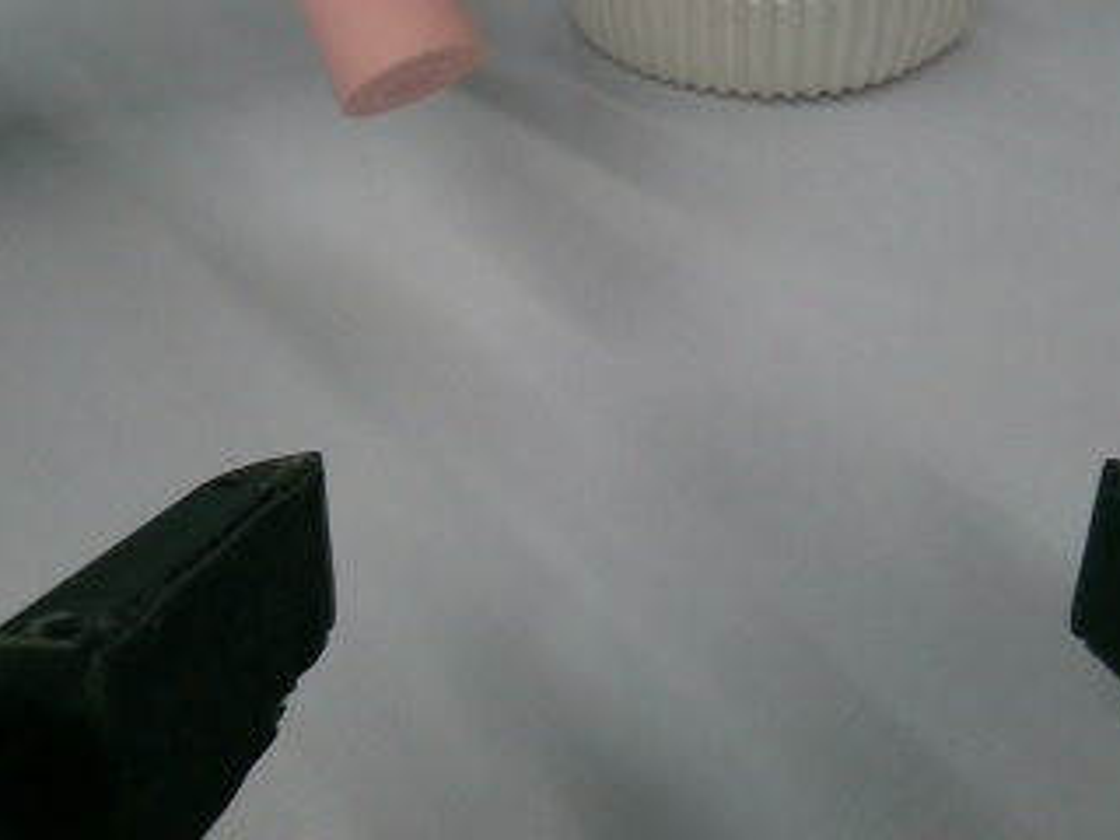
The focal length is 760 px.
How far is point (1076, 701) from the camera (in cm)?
12.0
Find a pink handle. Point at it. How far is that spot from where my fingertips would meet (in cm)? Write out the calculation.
Where the fingertips would meet: pixel (685, 464), depth ≈ 11.2 cm
Pink handle: pixel (397, 43), depth ≈ 13.7 cm
Ahead = object depth - fingertip depth = 13.7 - 11.2 = 2.5 cm
Right of the fingertips ≈ -5.0 cm
Down from the fingertips ≈ -7.5 cm
Straight-line distance = sqrt(ahead^2 + right^2 + down^2) = sqrt(2.5^2 + (-5.0)^2 + (-7.5)^2) = 9.4 cm
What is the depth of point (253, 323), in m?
0.203
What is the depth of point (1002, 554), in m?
0.136
